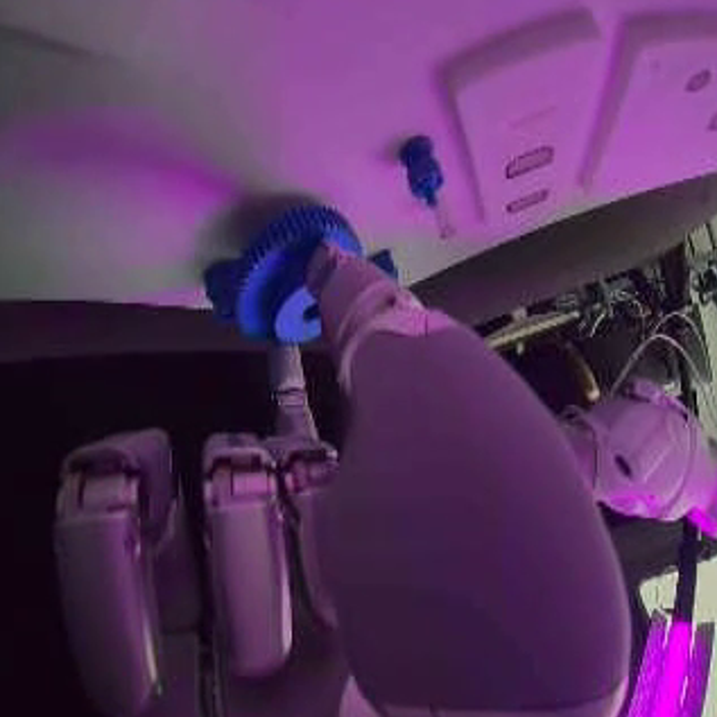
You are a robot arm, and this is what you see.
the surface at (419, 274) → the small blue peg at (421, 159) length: 140 mm
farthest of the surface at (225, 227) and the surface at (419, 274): The surface at (419, 274)
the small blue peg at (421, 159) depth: 106 mm
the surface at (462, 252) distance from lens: 221 mm
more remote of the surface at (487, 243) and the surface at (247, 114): The surface at (487, 243)
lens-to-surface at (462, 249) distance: 215 mm
